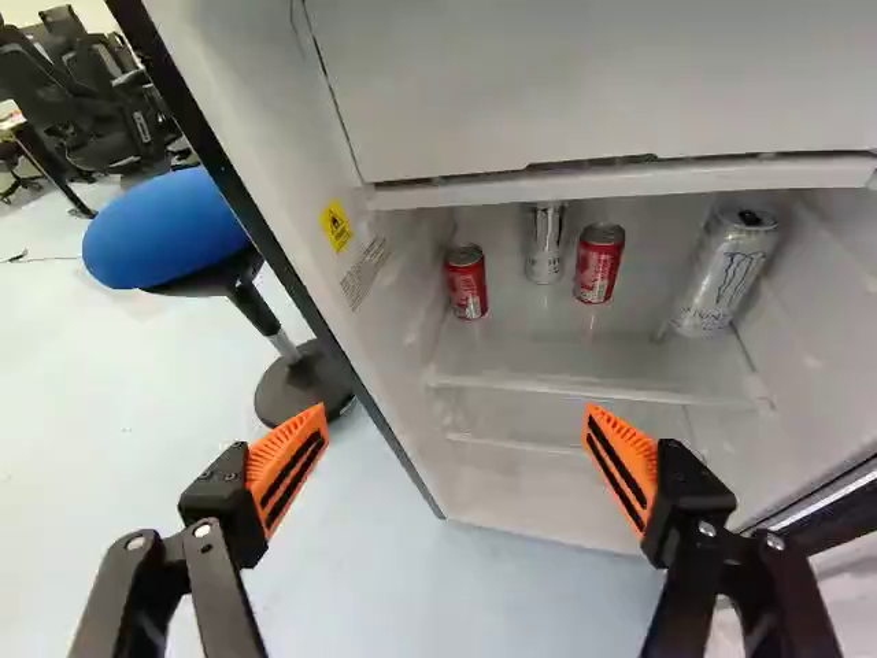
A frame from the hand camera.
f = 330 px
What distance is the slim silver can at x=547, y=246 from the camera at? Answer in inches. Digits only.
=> 18.8
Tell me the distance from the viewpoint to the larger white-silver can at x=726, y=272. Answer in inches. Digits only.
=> 13.3
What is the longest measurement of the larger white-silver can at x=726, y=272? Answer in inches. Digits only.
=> 5.8
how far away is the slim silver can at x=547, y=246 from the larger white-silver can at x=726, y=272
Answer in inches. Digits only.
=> 8.4
